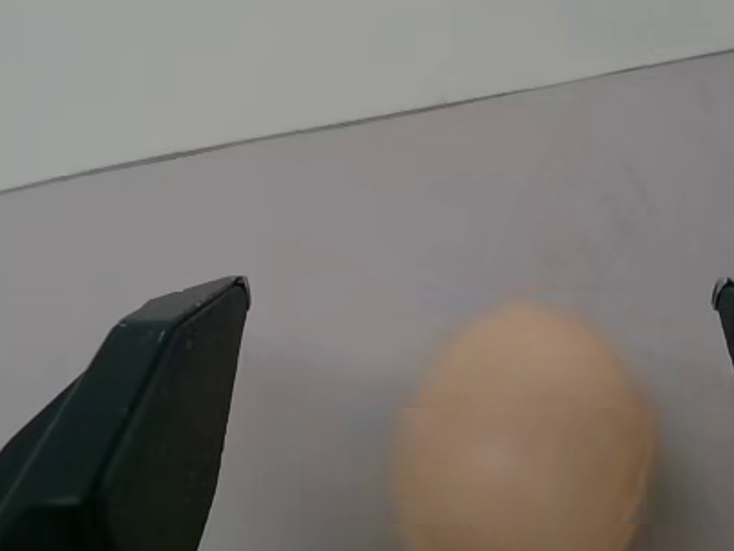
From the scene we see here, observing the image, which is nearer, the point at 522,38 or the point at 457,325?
the point at 457,325

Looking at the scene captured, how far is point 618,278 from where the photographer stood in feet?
0.476

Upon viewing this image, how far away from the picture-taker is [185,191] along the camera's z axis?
0.170 m

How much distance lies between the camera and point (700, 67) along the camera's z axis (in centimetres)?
17.5

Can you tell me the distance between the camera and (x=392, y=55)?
0.610ft

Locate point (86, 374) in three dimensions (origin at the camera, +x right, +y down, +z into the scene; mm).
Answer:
(-27, 10, 71)

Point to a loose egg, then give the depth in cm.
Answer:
[524,463], 9.8 cm

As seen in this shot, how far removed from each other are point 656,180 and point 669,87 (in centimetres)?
3.0

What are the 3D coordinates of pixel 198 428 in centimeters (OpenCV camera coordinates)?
(-1.9, 1.7, 8.2)

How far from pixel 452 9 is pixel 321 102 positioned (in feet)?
0.151

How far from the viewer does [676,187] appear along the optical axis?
0.518 ft

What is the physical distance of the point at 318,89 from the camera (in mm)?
183

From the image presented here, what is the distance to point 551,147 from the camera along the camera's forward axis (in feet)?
0.550

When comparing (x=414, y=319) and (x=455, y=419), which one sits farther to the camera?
(x=414, y=319)

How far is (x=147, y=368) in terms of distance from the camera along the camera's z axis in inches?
2.80

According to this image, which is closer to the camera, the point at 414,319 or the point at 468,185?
the point at 414,319

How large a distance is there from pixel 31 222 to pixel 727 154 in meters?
0.163

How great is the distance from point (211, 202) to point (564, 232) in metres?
0.081
